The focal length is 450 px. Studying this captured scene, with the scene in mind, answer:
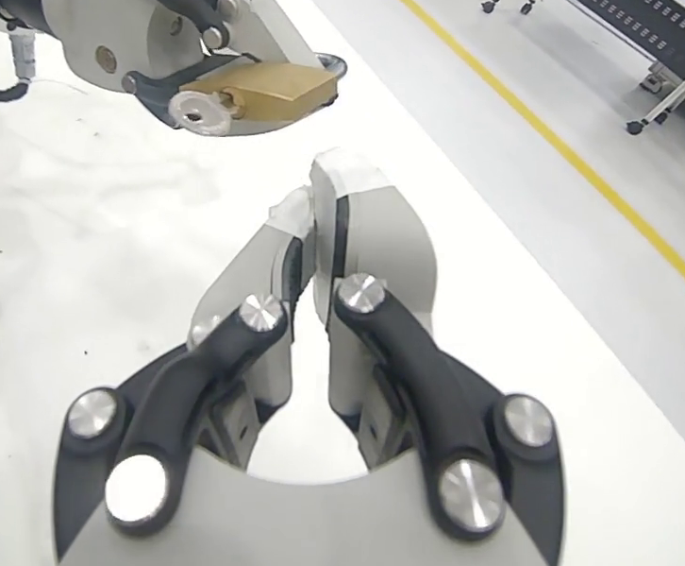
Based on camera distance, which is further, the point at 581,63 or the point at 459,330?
the point at 581,63

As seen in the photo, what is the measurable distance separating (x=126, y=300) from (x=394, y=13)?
7.708ft

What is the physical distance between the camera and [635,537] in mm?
366

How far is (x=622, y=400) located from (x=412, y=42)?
6.717ft

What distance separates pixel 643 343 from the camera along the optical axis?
1536mm

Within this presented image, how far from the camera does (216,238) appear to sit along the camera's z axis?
0.355m

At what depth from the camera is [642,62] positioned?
9.829ft

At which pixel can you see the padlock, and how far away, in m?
(272,90), 0.153 m

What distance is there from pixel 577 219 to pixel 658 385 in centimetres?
60.8

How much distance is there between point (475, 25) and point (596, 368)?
2539 millimetres

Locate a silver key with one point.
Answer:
(195, 112)

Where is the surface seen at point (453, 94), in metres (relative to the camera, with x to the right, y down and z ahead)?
(0.507, -0.823, 1.922)

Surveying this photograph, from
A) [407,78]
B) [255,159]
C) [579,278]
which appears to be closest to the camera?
[255,159]

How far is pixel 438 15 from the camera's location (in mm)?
2302

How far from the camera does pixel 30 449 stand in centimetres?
25.1

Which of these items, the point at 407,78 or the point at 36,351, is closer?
the point at 36,351

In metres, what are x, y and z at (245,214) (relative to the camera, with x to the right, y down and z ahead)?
(-0.079, -0.058, 0.374)

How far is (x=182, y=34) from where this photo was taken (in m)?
0.158

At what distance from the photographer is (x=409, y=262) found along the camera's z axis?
0.107 m
